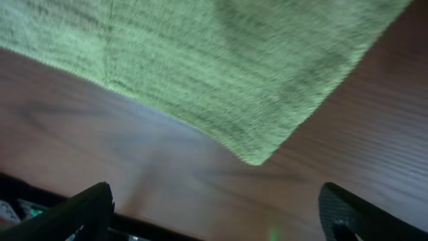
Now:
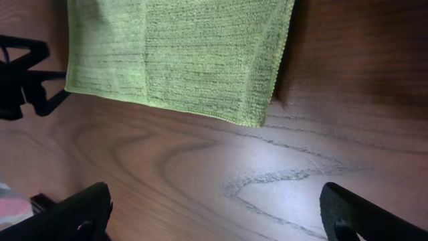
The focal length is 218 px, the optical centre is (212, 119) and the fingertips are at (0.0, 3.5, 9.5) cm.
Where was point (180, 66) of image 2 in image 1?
[168, 63]
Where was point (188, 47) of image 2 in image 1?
[188, 48]
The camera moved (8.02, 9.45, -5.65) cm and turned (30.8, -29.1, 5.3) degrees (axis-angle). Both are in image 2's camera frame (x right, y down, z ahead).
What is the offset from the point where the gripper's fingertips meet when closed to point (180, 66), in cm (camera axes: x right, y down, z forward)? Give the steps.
In image 1: (168, 63)
Lens distortion: small
Without the rotation = (168, 63) rotated by (-30.8, 29.1, -5.3) degrees = (285, 185)
Disparity in y = 185 - 66 = 119 px
Pixels from centre = 185 - 119 = 66 px
Depth = (focal length × move down - pixels from centre × move ahead) / disparity = (218 × 9.45 - 66 × (-5.65)) / 119 = (2060.1 - (-372.9)) / 119 = 2433 / 119 = 20.4 cm
Right of the camera = (x - centre x) × depth / focal length = (180 - 212) × 20.4 / 218 = -3.0 cm
Down from the camera = (y - centre y) × depth / focal length = (66 - 119) × 20.4 / 218 = -5.0 cm
Offset = (right, down, depth) - fingertips = (-3.0, -5.0, 20.4) - (0.0, 3.5, 9.5) = (-3.0, -8.5, 10.9) cm
Would closing now pinch that exact spot? no
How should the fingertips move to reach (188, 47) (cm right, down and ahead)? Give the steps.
In image 1: (188, 48)
Lens distortion: small
Without the rotation = (188, 48) rotated by (-30.8, 29.1, -5.3) degrees = (305, 167)
Disparity in y = 167 - 47 = 120 px
Pixels from centre = 167 - 119 = 48 px
Depth = (focal length × move down - pixels from centre × move ahead) / disparity = (218 × 9.45 - 48 × (-5.65)) / 120 = (2060.1 - (-271.2)) / 120 = 2331.3 / 120 = 19.4 cm
Right of the camera = (x - centre x) × depth / focal length = (188 - 212) × 19.4 / 218 = -2.1 cm
Down from the camera = (y - centre y) × depth / focal length = (47 - 119) × 19.4 / 218 = -6.4 cm
Offset = (right, down, depth) - fingertips = (-2.1, -6.4, 19.4) - (0.0, 3.5, 9.5) = (-2.1, -9.9, 9.9) cm
Would closing now pinch that exact spot? no
